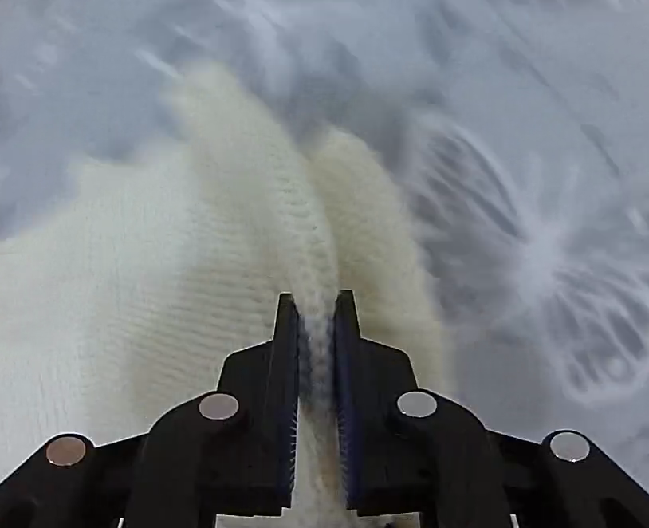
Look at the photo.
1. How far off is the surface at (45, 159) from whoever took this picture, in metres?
0.270 m
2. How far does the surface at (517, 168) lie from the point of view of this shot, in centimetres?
16.3 cm
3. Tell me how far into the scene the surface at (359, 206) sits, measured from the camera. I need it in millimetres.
149 mm
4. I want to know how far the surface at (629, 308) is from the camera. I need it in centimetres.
13.8 cm
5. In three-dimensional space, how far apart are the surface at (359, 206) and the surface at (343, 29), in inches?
4.2 in
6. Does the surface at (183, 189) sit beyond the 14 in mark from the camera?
no
